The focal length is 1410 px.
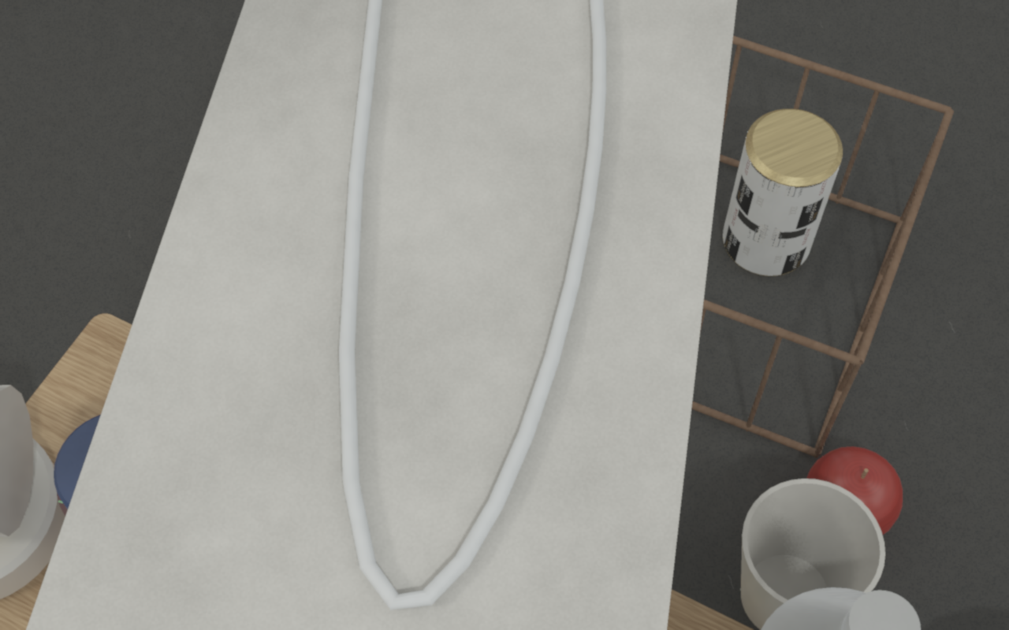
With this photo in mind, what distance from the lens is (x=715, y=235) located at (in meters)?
1.07

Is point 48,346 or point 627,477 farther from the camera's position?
point 48,346

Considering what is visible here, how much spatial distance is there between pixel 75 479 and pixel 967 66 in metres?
0.77

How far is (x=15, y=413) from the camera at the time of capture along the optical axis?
0.87 meters

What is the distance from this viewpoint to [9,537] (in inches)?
35.59

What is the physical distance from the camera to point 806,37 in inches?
45.94

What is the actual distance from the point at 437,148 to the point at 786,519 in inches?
21.56

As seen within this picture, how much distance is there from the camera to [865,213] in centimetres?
107.8

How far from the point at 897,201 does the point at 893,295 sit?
86mm

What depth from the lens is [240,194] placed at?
41.0cm

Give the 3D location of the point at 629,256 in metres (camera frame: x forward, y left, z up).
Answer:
(0.400, -0.035, 0.017)

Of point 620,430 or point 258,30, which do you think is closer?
point 620,430

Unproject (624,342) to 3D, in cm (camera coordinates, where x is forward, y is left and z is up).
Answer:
(38.5, -3.3, -0.7)

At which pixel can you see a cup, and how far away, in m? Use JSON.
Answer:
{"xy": [806, 545], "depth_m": 0.918}

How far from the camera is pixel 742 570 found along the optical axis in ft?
2.86

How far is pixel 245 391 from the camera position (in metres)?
0.38

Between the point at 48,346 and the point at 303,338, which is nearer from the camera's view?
the point at 303,338

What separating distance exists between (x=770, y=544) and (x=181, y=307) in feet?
2.00
